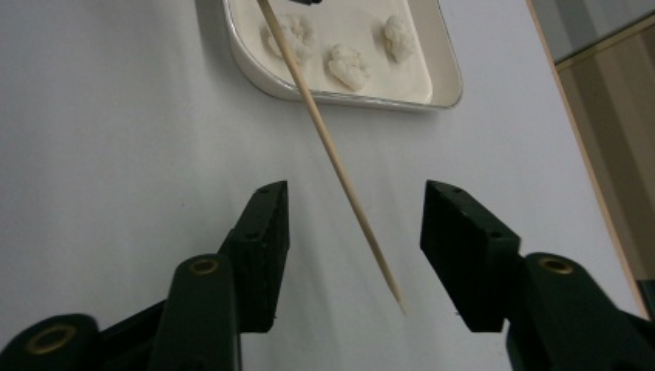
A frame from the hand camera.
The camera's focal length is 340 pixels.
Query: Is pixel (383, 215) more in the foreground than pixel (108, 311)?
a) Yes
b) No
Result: b)
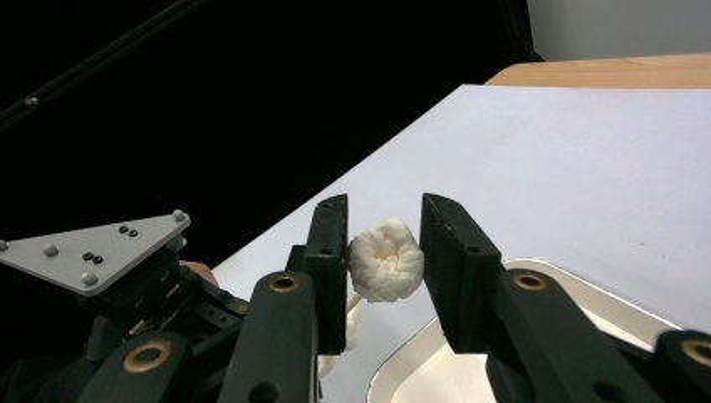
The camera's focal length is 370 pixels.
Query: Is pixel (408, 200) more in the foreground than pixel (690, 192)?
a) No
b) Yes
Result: a)
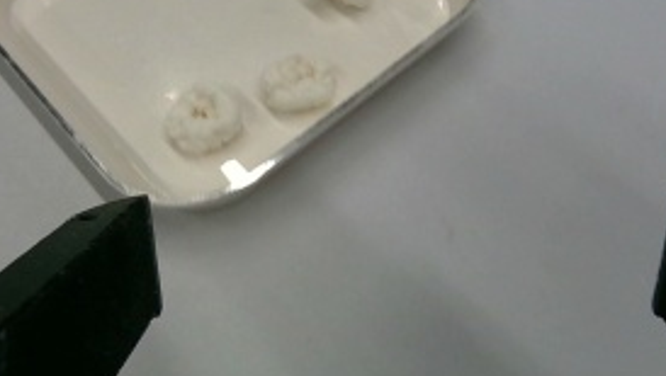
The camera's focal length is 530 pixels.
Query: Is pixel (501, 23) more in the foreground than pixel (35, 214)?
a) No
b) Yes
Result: a)
